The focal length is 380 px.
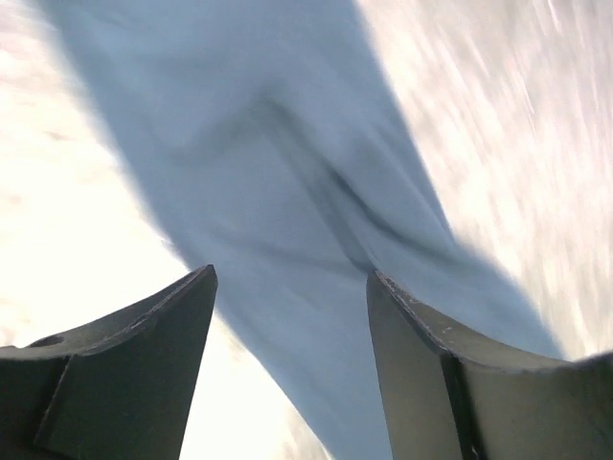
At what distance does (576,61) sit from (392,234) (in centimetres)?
25.6

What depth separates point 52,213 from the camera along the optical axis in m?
0.308

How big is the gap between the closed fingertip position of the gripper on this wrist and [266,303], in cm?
18.8

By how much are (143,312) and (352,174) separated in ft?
0.880

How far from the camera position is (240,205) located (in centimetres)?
32.6

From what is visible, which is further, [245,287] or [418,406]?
[245,287]

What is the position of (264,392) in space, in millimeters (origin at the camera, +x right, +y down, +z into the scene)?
(-36, 141, 330)

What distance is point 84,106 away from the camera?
31.1cm

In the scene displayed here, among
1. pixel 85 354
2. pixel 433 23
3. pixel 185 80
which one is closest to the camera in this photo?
pixel 85 354

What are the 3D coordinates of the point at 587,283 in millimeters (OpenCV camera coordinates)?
(282, 51, 370)

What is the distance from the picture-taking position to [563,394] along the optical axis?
0.133ft

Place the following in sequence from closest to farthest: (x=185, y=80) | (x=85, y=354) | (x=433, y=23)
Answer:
(x=85, y=354), (x=185, y=80), (x=433, y=23)

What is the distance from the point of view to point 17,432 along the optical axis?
0.054 meters

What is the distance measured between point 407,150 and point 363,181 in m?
0.051

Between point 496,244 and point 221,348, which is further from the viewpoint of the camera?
point 496,244

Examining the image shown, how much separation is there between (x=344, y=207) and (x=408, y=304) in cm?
23.7

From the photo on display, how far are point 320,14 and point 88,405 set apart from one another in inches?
14.07

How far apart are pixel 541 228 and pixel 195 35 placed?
0.368 metres

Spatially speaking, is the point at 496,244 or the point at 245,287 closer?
the point at 245,287

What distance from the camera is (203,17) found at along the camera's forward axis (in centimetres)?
32.3

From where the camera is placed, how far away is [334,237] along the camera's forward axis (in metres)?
0.337

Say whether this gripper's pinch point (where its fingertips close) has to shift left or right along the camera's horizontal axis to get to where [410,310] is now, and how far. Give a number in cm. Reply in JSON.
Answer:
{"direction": "right", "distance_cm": 3.4}

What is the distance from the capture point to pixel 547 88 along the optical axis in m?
0.364

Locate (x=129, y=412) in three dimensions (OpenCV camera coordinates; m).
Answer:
(-0.037, 0.038, 0.079)

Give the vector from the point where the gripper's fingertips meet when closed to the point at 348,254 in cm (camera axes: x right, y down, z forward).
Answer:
(4.5, 0.2, 19.0)

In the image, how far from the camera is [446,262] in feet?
1.151

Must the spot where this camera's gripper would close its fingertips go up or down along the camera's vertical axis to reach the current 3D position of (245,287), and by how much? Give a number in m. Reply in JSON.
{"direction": "down", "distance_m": 0.031}
